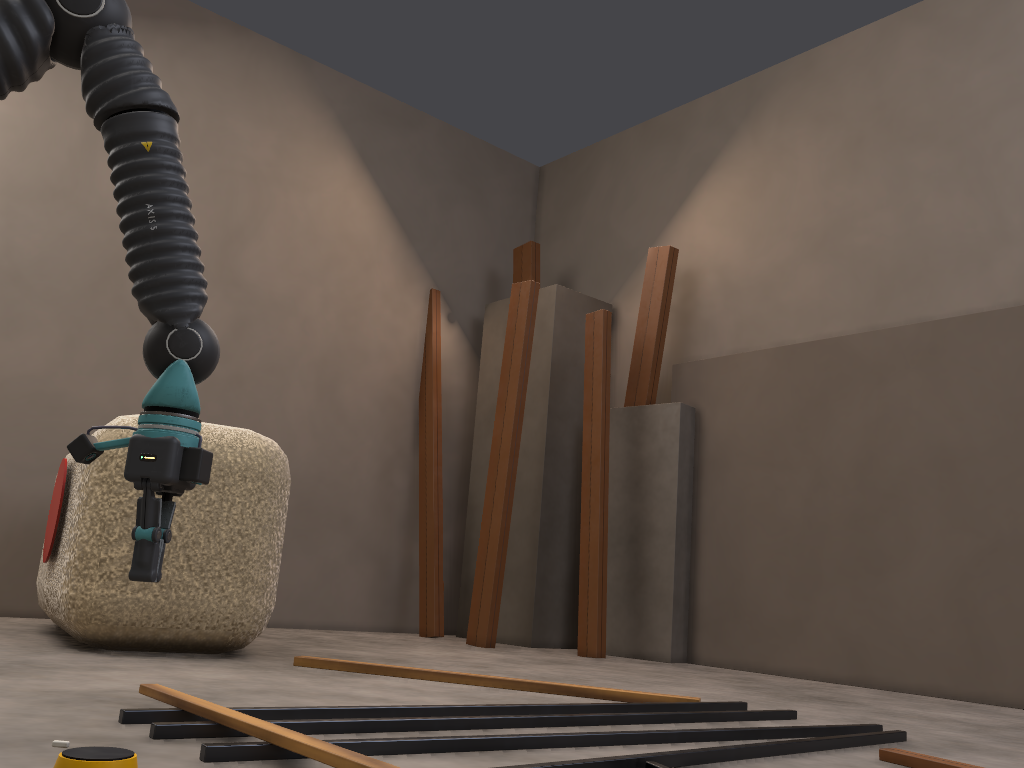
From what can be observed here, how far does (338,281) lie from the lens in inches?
159.93

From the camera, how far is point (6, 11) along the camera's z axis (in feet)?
3.12

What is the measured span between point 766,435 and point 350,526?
176.9 centimetres

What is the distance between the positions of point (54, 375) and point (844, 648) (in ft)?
9.42

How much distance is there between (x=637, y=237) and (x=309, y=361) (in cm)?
160.0

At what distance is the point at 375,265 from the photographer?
4.20 metres

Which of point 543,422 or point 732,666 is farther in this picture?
point 543,422

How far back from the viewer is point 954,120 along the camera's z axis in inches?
126.50

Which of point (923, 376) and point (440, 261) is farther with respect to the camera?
point (440, 261)

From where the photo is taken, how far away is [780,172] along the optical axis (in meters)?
3.74

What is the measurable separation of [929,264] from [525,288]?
149.1 centimetres

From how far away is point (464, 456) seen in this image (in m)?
4.41

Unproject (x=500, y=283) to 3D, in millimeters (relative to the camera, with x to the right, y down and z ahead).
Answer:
(-58, -510, 4686)

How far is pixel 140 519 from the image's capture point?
3.111 ft

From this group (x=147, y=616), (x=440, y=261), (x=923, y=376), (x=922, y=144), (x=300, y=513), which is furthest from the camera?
(x=440, y=261)

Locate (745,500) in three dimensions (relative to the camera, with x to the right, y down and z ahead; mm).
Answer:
(880, 439, 3482)

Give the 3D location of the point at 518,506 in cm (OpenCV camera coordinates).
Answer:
(2.8, 52.5, 396.1)

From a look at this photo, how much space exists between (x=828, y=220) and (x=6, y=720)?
3164 mm

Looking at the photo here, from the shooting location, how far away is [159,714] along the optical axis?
1249 millimetres

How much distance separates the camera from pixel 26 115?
10.815ft

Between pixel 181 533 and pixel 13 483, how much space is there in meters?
1.28

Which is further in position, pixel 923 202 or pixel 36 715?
pixel 923 202

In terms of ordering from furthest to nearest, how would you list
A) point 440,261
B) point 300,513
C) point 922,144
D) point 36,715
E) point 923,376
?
1. point 440,261
2. point 300,513
3. point 922,144
4. point 923,376
5. point 36,715
